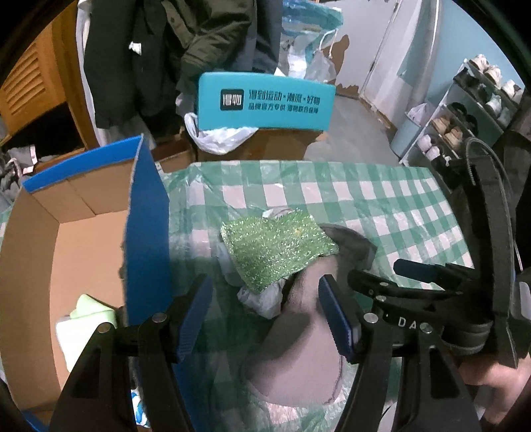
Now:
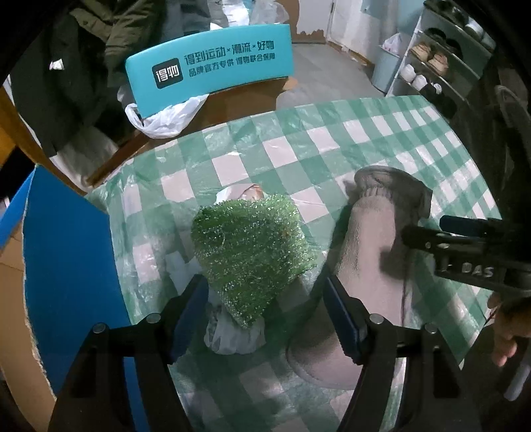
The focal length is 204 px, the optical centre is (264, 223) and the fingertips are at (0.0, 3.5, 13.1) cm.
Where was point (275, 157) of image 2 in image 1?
[307, 196]
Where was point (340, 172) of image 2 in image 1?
[350, 217]
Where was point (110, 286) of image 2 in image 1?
[163, 252]
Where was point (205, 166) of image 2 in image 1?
[257, 188]
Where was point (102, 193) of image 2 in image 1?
[165, 180]
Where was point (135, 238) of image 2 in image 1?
[195, 223]
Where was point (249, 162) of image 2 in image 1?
[288, 194]
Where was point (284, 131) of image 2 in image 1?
[317, 178]
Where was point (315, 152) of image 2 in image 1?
[335, 199]
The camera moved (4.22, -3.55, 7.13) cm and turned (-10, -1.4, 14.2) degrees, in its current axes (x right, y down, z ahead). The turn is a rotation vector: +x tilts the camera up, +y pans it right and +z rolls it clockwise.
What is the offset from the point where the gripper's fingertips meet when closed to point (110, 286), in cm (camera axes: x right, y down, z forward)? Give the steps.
Match in image 1: (163, 252)
Lens distortion: too large to triangulate
Depth: about 13.8 cm
Right of the camera: about -13.9 cm
Down from the camera: about 5.6 cm
Offset = (right, down, depth) - fingertips = (-13.9, 5.6, 13.8) - (0.0, 3.5, 13.1) = (-13.9, 2.1, 0.7) cm
Would the fingertips close on that exact spot? no
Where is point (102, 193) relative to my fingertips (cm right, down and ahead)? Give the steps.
Match in image 1: (165, 180)
Lens distortion: too large to triangulate
Depth: about 18.6 cm
Right of the camera: about -19.5 cm
Down from the camera: about -3.6 cm
Offset = (right, down, depth) - fingertips = (-19.5, -3.6, 18.6) - (0.0, 3.5, 13.1) = (-19.5, -7.1, 5.5) cm
Would the fingertips close on that exact spot? no
